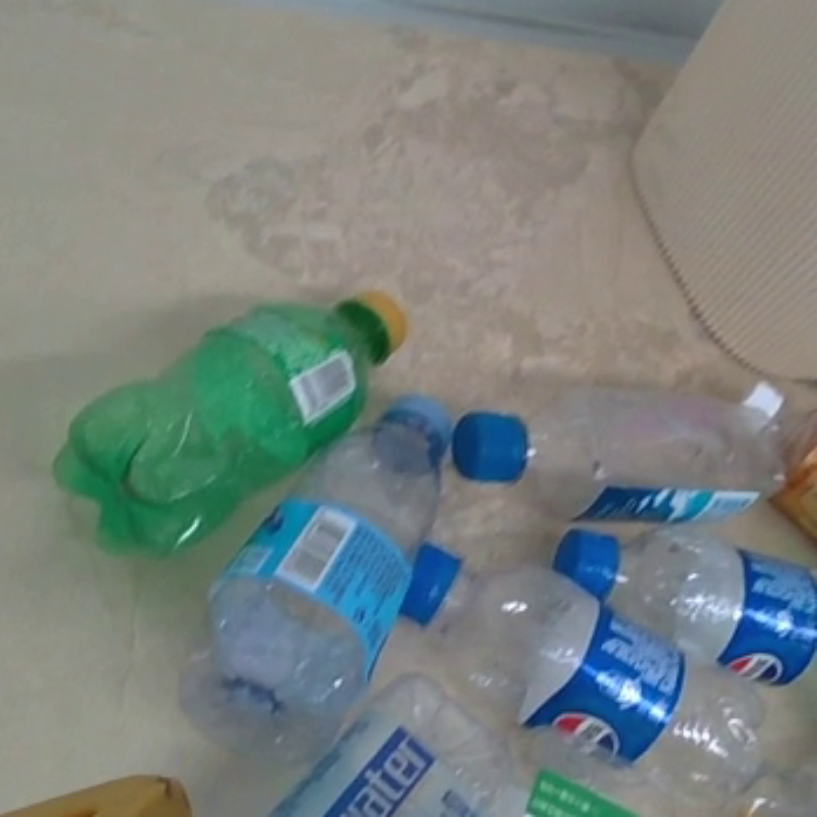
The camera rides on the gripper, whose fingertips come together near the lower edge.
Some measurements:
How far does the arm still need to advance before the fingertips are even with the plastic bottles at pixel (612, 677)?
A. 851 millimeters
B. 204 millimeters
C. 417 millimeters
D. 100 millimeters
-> B. 204 millimeters
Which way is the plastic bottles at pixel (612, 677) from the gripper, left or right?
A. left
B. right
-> B. right
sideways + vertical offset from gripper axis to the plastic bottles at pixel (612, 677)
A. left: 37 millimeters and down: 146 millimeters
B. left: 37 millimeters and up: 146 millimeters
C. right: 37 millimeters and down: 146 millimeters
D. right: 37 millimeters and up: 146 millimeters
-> C. right: 37 millimeters and down: 146 millimeters
